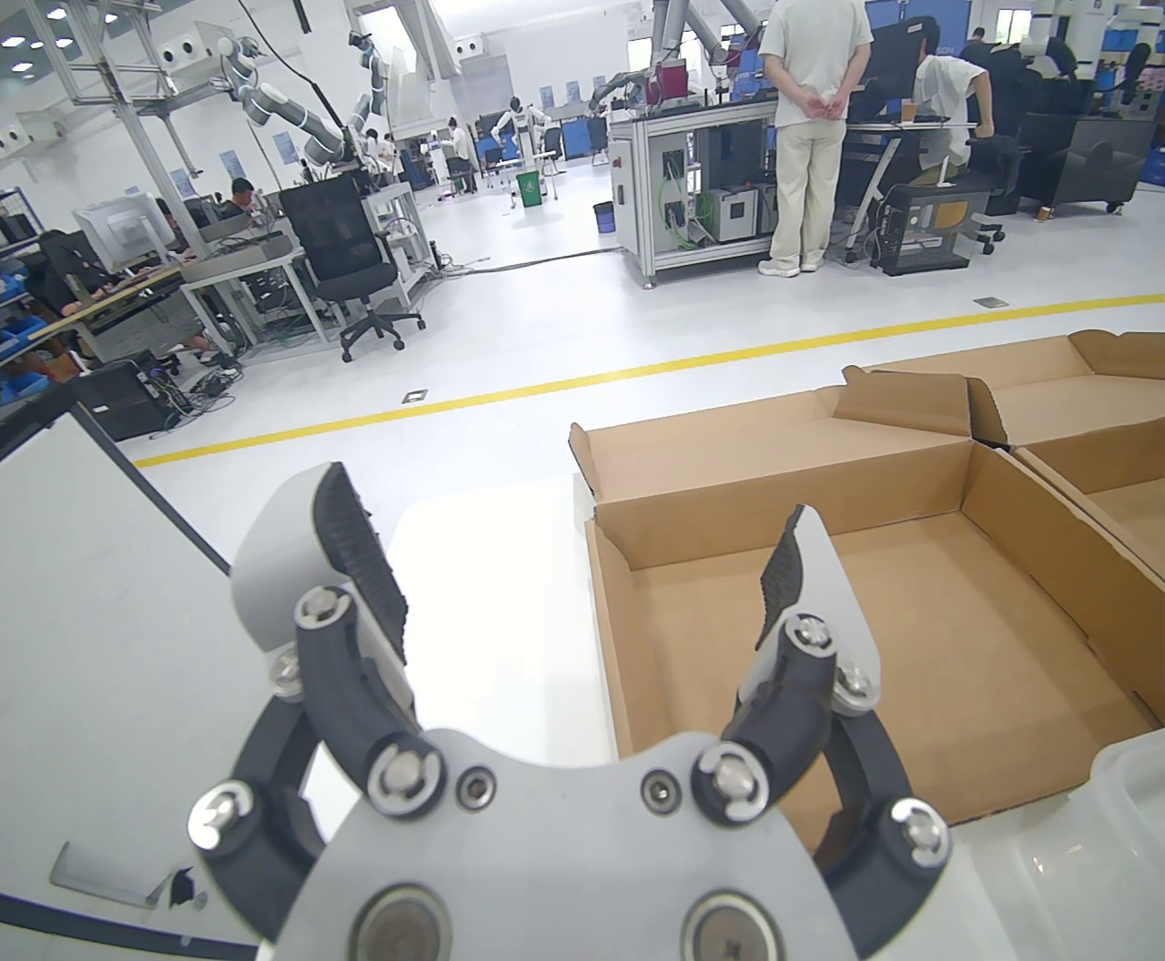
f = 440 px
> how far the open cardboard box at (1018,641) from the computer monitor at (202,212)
approximately 5268 millimetres
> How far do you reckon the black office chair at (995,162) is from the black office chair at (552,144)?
approximately 5001 millimetres
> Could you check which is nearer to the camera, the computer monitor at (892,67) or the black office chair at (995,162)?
the computer monitor
